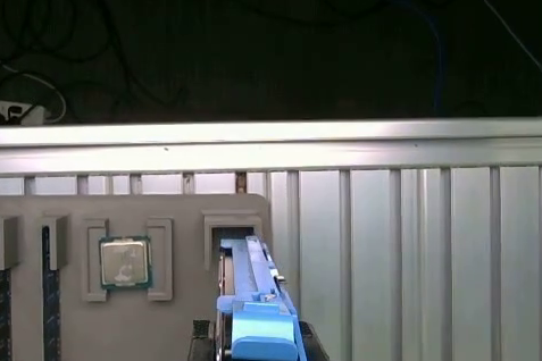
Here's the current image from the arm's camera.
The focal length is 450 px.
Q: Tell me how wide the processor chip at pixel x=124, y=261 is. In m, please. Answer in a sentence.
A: The real width of the processor chip at pixel x=124, y=261 is roughly 0.035 m.
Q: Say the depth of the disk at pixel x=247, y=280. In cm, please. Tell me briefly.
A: The depth of the disk at pixel x=247, y=280 is 17.8 cm.
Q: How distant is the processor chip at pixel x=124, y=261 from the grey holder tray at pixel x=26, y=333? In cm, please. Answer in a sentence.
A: The real-world distance between the grey holder tray at pixel x=26, y=333 and the processor chip at pixel x=124, y=261 is approximately 9.2 cm.
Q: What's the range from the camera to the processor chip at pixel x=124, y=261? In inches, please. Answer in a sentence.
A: The processor chip at pixel x=124, y=261 sits 12.6 in from the camera.
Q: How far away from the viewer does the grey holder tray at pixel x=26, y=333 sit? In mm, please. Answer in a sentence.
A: Seen from the camera, the grey holder tray at pixel x=26, y=333 lies at a depth of 327 mm.
